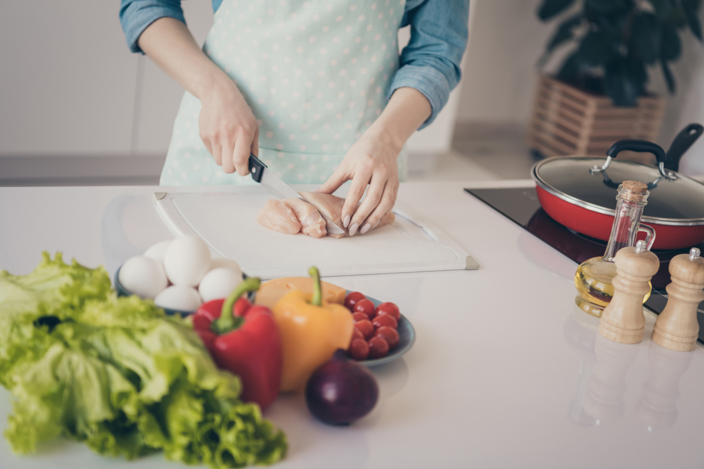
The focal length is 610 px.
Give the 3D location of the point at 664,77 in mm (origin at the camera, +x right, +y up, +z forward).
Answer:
(1859, 935, 3637)

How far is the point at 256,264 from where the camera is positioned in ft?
2.74

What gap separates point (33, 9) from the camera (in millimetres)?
2318

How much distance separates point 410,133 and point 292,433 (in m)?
0.74

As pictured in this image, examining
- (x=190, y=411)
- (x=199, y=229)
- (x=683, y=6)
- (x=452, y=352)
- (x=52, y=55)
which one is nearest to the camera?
(x=190, y=411)

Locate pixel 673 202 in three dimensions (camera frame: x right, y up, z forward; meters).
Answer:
(0.53, 0.05, 1.01)

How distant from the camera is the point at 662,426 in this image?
585 mm

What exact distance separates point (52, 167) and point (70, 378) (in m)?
2.51

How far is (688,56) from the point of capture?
3.55 meters

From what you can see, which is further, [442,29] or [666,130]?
[666,130]

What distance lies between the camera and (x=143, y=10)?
1.16m

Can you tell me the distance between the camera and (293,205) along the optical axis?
95 cm

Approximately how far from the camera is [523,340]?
717 millimetres

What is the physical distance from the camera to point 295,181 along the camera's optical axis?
1240 millimetres

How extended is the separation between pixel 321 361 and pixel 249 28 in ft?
2.68

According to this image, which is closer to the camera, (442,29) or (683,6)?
(442,29)

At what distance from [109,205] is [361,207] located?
0.40 m

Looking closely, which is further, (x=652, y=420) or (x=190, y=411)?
(x=652, y=420)

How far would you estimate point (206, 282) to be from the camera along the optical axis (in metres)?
0.58

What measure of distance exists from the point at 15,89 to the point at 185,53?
166 centimetres

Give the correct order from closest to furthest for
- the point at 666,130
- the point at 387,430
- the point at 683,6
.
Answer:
the point at 387,430 < the point at 683,6 < the point at 666,130

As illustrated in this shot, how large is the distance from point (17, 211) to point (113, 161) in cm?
193

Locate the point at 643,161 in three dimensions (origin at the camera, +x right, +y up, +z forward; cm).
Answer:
(180, 45, 377)
